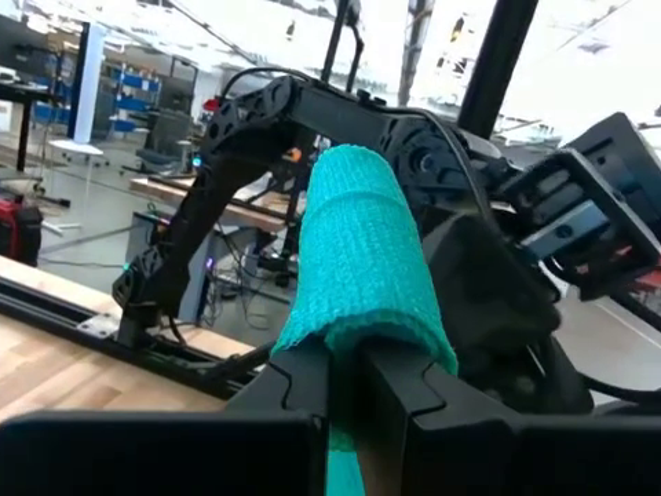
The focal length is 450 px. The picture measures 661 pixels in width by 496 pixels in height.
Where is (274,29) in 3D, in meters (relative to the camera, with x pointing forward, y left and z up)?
(4.808, 0.613, 2.373)

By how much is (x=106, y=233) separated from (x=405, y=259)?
385.9 centimetres

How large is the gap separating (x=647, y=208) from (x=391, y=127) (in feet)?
0.533

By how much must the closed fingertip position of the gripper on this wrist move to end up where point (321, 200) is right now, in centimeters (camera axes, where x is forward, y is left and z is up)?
(1.9, 0.4, 3.4)

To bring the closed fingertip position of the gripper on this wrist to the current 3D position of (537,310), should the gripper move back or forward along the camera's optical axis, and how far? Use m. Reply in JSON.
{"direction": "forward", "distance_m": 0.084}

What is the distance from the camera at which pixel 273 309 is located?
308.1 centimetres

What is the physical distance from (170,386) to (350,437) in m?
0.587

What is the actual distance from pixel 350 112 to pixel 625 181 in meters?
0.198

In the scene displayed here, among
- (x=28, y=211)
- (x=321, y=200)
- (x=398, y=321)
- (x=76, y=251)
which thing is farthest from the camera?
(x=76, y=251)

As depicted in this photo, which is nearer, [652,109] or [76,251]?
[76,251]

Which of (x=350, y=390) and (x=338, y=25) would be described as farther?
(x=338, y=25)

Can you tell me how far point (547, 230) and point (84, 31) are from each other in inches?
149.96

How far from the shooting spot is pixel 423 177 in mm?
297

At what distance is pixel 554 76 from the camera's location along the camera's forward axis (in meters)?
4.382

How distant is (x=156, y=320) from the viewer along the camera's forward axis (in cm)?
64.1

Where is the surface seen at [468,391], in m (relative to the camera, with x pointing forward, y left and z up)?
(0.066, -0.020, -0.021)

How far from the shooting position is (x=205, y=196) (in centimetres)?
50.9

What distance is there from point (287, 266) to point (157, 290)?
9.398 feet

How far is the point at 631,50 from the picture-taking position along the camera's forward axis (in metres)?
4.108

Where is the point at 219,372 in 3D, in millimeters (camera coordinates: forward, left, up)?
(617, 157, -176)

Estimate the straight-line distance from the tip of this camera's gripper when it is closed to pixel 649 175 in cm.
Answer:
19.7

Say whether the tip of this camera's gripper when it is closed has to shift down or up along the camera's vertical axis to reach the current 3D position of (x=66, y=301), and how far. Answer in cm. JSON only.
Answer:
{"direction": "down", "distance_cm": 6.8}

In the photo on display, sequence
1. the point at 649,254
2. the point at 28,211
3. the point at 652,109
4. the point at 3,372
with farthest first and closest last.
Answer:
the point at 652,109, the point at 28,211, the point at 3,372, the point at 649,254

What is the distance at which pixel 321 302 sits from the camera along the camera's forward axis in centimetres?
9.1

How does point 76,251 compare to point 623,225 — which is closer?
point 623,225

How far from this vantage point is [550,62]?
4.316m

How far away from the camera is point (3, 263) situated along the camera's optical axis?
0.786m
